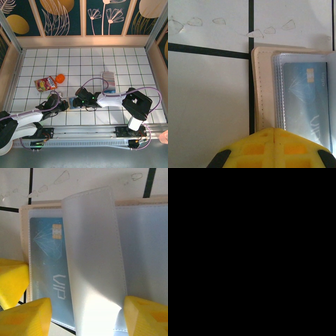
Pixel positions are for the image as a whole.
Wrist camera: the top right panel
Input: From the jaws, how far left or right is the beige cover @ 262,87?
Output: Just about 0.7 centimetres to the left.
Input: In the direction the gripper is pointing, how far off is the beige cover @ 262,87?
Output: 1.2 centimetres in the pointing direction.
Input: wrist camera vertical offset from the tool axis to the beige cover @ 262,87
Output: Offset is 3.0 centimetres up.
